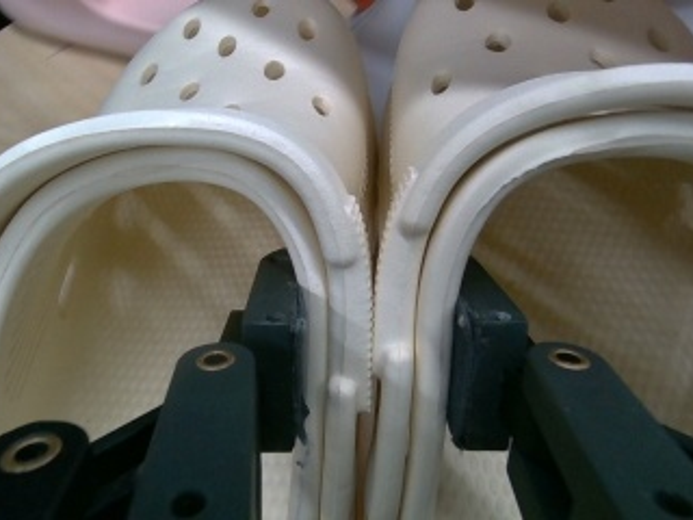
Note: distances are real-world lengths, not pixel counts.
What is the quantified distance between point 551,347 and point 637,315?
0.096 m

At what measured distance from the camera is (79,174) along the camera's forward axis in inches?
3.47

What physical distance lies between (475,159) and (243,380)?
51 millimetres

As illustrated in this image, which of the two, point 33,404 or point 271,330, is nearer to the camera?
point 271,330

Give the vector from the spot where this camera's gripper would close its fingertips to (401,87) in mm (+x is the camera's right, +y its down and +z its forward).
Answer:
(13, -58, 29)

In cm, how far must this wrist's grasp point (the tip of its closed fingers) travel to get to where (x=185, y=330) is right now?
9.4

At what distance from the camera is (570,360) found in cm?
7.3

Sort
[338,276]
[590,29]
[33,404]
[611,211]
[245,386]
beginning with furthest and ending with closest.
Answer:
[611,211]
[33,404]
[590,29]
[338,276]
[245,386]

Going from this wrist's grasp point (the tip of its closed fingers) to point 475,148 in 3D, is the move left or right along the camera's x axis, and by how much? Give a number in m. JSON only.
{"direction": "right", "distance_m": 0.017}

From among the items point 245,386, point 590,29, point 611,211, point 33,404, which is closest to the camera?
point 245,386

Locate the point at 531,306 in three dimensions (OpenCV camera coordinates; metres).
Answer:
(0.065, 0.016, 0.168)

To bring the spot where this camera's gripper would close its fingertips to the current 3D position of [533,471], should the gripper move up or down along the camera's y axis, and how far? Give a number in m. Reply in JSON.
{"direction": "down", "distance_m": 0.024}

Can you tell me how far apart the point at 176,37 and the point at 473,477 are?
165 mm

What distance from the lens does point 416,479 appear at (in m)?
0.091

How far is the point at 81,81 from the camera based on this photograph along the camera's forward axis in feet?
1.082

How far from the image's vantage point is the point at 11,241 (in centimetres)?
9.6

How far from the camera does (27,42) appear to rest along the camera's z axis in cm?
36.0

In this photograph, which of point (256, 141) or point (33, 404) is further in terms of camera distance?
point (33, 404)

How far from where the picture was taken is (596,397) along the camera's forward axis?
0.063 m

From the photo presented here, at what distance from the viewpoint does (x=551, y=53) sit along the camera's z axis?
11.1cm

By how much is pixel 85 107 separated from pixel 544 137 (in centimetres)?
33.0

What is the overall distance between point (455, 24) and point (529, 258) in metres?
0.082

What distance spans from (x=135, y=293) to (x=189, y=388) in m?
0.123

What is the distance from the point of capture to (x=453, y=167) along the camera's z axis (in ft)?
0.261

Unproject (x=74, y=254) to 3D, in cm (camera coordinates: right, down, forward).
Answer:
(-8.6, -0.2, 14.4)

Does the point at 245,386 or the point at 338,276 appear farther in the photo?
the point at 338,276

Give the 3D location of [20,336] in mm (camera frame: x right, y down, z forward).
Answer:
(-90, 21, 125)
